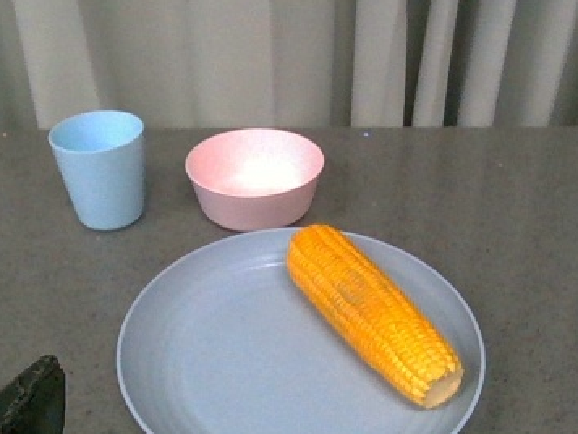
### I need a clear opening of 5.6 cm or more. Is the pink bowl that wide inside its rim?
Yes.

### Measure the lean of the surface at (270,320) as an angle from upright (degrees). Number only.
88

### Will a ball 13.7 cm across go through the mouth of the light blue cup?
No.

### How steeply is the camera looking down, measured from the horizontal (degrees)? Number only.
32

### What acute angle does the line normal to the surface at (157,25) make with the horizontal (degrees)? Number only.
3

